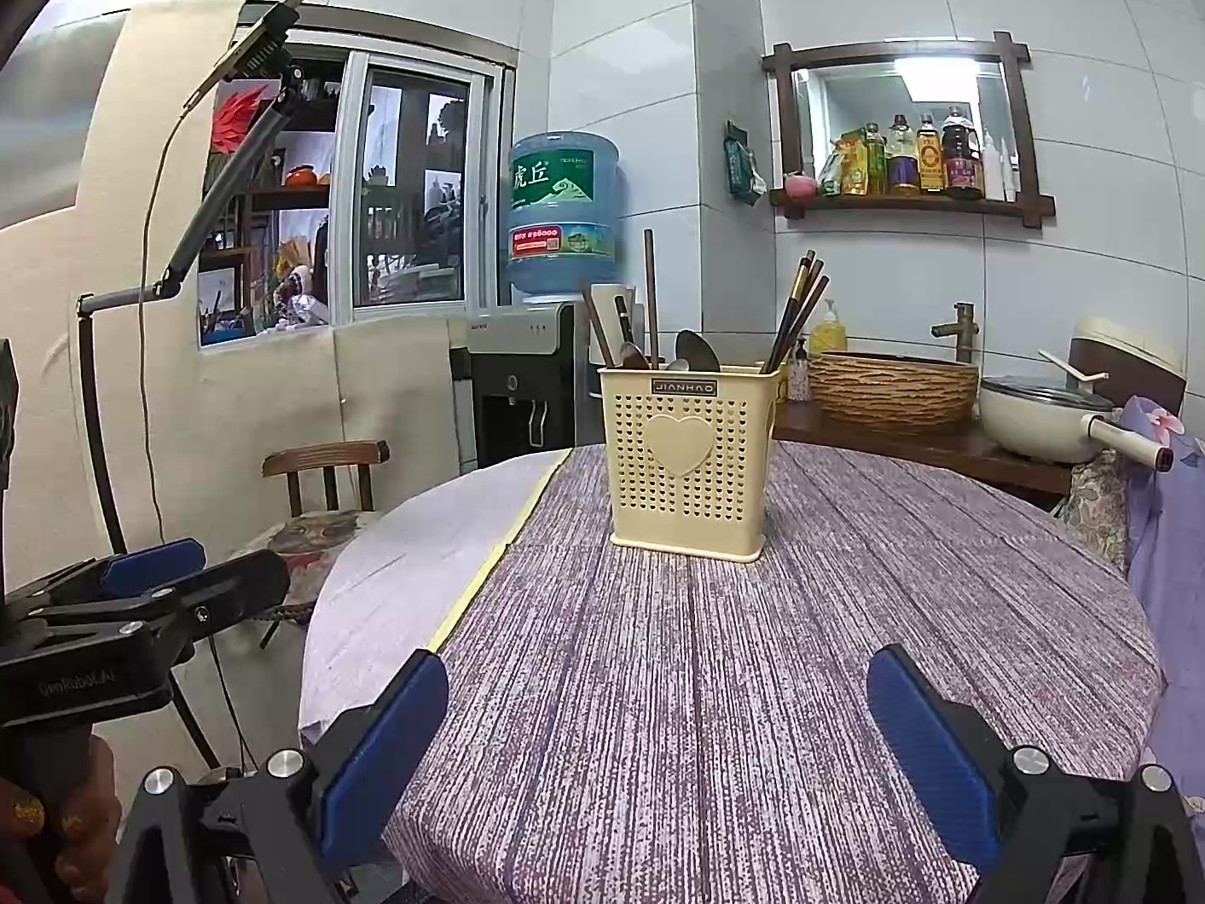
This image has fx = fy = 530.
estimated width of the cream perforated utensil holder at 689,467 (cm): 13.1
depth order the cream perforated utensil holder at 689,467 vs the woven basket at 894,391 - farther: woven basket
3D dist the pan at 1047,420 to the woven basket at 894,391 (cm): 29.3
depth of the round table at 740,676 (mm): 281
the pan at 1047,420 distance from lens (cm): 67.9
